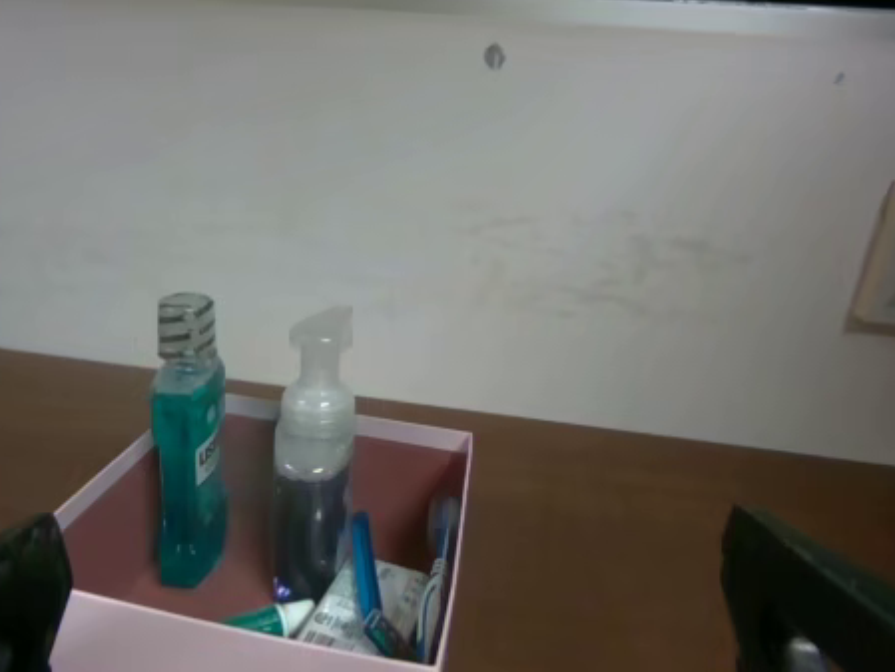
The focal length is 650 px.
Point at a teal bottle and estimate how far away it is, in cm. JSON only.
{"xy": [188, 401], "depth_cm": 35.4}
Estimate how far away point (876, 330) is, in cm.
57.2
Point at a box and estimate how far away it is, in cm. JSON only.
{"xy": [138, 625], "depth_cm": 25.9}
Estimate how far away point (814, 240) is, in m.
0.56
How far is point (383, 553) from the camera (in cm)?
44.1
